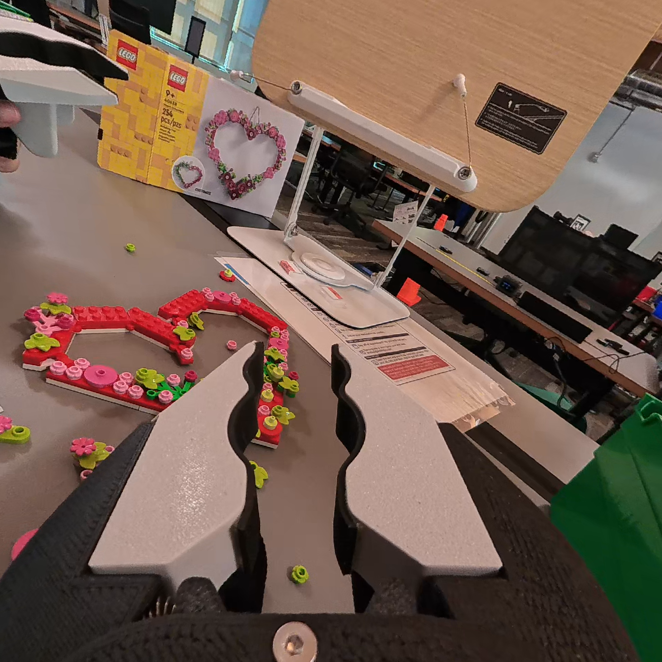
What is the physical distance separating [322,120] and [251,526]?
453 millimetres

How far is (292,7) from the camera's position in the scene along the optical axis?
442mm

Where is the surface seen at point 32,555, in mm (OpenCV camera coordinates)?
(-51, 38, 56)

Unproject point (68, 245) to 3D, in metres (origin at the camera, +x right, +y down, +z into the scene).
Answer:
(-0.217, -0.066, 0.306)

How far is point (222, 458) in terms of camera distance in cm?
7.9

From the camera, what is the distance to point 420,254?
1.68m

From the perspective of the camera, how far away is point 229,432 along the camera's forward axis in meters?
0.09

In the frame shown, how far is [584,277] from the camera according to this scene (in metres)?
2.99

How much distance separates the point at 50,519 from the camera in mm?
62

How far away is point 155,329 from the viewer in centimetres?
24.9

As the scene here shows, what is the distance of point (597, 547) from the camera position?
0.21 m

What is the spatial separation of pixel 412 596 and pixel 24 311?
267mm

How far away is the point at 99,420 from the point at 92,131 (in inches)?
23.62

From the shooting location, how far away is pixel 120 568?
0.06 metres

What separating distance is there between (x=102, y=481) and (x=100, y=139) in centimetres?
52.9

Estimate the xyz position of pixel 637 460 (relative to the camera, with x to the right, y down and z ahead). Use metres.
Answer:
(0.173, 0.078, 0.229)
